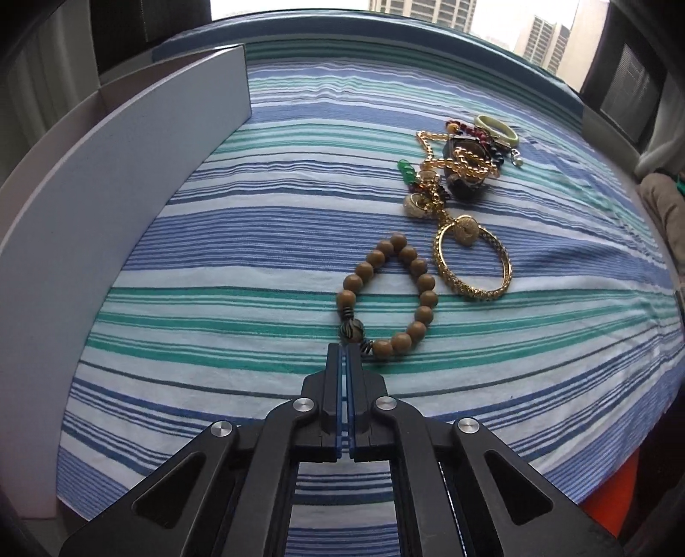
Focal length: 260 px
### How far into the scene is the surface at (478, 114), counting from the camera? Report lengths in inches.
13.3 inches

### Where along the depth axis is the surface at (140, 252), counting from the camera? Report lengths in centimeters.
16.2 centimeters

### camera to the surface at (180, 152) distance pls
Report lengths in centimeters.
18.2 centimeters

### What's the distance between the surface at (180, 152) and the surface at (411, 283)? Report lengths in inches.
8.7 inches

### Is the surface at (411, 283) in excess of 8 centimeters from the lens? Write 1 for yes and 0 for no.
1

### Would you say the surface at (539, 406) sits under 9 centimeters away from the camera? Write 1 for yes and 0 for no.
0

